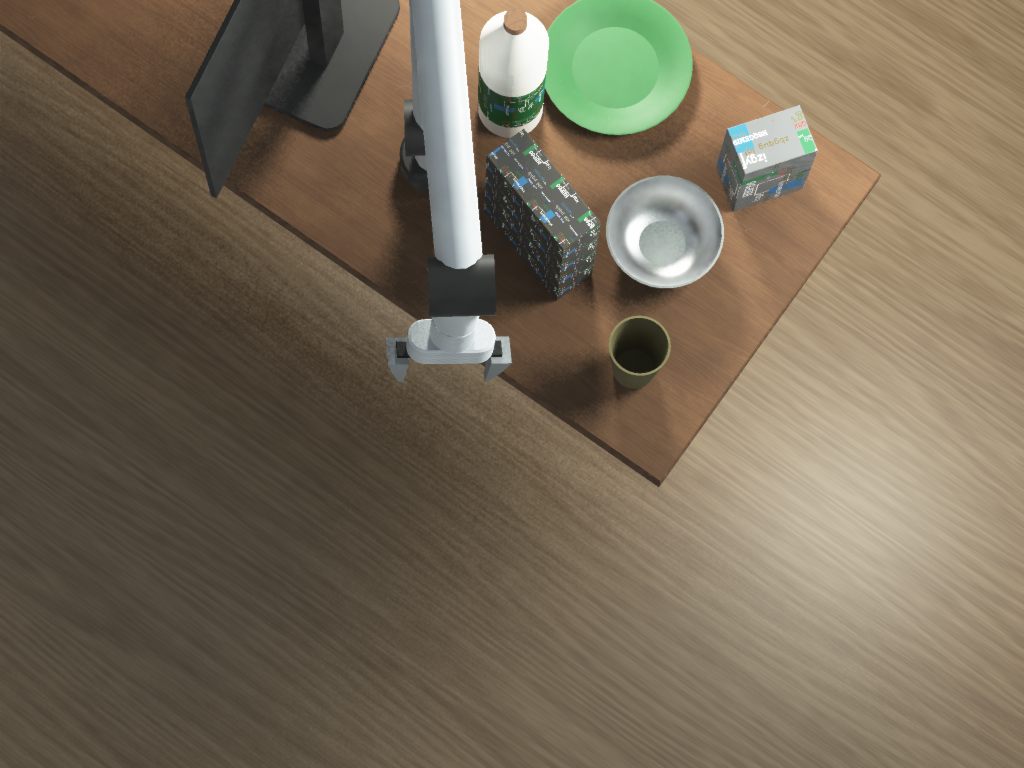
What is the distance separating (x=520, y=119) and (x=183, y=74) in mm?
466

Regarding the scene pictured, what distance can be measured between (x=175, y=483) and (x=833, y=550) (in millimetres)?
1046

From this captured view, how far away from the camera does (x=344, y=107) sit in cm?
368.1

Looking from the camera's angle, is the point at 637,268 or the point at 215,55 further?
the point at 637,268

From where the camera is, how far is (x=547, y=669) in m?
4.273

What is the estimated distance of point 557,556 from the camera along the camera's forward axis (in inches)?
170.02

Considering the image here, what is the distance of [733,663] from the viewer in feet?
14.047

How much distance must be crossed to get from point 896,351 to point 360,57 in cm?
115.9

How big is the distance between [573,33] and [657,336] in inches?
18.23

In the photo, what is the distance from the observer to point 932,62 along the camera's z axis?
4543 millimetres

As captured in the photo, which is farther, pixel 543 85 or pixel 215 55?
pixel 543 85

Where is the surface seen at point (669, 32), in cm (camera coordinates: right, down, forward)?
(21.3, -47.6, 371.2)

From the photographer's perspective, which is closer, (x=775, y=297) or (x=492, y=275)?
(x=492, y=275)

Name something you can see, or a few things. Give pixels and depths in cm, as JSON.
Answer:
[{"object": "bottle", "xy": [512, 72], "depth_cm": 345.7}, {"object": "bowl", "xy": [664, 232], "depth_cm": 365.2}]

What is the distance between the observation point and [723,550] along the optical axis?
4.327 m

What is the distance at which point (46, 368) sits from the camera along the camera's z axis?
4.378 m

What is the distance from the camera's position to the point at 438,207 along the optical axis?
3254 mm

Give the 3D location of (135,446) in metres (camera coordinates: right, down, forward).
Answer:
(-0.598, 0.099, 4.349)
